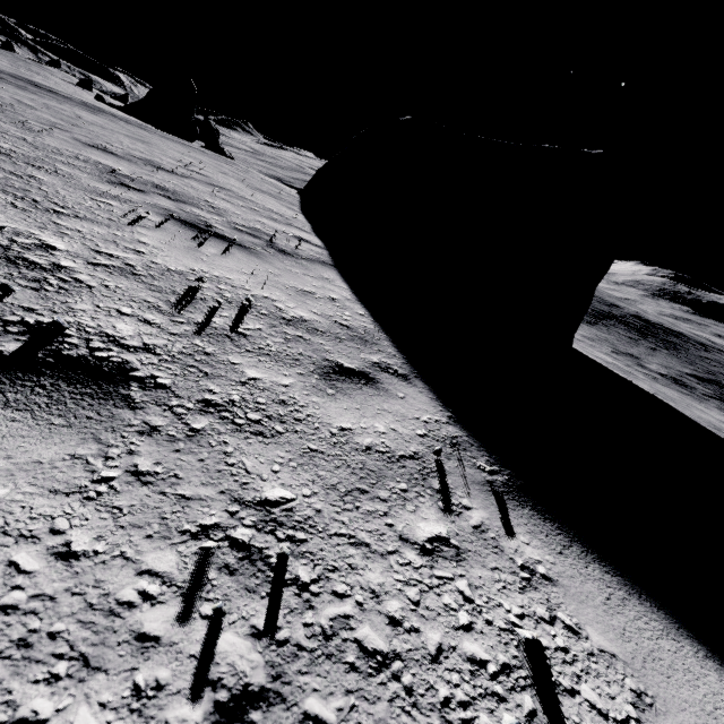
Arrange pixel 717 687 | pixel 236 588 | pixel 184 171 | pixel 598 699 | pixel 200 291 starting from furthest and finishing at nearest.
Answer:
pixel 184 171, pixel 200 291, pixel 717 687, pixel 598 699, pixel 236 588

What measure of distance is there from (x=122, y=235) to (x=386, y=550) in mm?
2969

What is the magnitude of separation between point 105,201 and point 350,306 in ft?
8.40

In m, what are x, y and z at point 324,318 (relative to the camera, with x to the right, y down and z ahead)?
(-0.30, -0.35, 2.87)

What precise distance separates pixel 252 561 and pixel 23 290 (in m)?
1.63

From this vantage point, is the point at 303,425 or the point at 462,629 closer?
the point at 462,629

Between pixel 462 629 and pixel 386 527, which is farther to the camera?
pixel 386 527

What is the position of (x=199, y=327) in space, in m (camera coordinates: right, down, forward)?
(-0.88, -0.19, 1.95)

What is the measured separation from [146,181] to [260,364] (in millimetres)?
4704

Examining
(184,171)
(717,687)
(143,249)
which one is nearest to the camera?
(717,687)

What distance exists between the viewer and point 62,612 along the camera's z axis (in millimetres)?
709

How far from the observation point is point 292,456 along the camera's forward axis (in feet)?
4.47

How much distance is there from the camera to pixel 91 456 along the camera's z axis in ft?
3.41

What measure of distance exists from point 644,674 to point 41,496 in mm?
1779

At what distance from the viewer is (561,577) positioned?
1.35 meters

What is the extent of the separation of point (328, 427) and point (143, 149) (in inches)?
366

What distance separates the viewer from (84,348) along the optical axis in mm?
1434

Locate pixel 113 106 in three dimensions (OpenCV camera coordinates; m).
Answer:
(-26.52, -27.24, 38.66)

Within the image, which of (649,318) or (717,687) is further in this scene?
(649,318)

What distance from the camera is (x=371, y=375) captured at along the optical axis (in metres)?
2.29

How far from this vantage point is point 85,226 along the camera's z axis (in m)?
2.65

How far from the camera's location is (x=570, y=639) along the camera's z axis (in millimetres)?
1117

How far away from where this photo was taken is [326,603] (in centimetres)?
92
